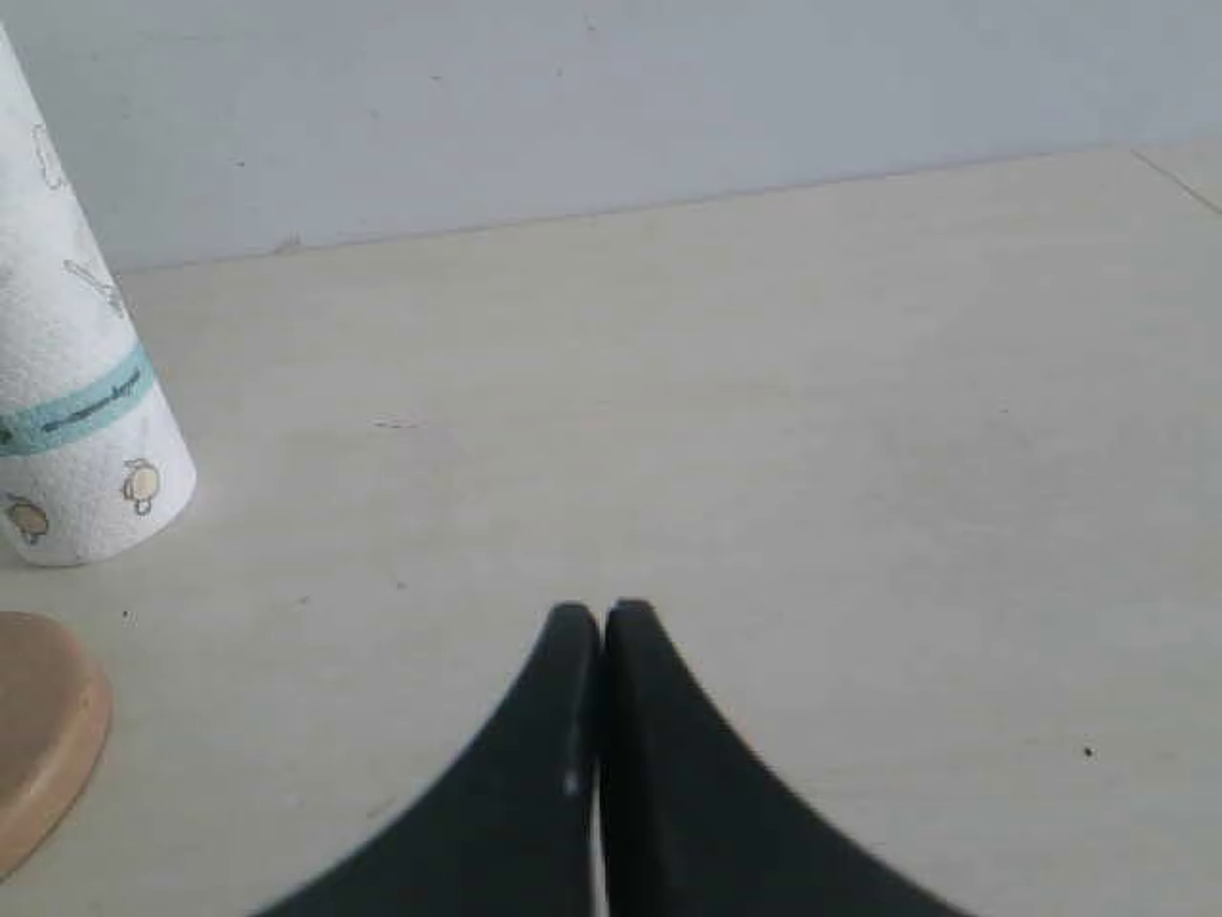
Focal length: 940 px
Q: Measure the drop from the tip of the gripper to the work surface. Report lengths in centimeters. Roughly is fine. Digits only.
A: 17
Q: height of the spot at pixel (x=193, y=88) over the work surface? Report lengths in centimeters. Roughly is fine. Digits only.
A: 12
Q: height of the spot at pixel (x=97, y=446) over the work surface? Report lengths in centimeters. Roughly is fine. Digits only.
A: 5
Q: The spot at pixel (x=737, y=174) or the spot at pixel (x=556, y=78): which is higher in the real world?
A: spot at pixel (x=556, y=78)
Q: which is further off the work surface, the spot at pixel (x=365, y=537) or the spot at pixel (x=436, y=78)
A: spot at pixel (x=436, y=78)
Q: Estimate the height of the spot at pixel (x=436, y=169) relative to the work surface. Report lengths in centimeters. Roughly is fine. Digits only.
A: 5
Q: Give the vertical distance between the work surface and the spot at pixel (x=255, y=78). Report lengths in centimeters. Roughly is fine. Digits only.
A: 12
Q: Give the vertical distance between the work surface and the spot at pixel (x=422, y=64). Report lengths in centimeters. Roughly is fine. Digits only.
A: 12
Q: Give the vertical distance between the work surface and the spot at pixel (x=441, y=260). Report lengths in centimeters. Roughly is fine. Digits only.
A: 0
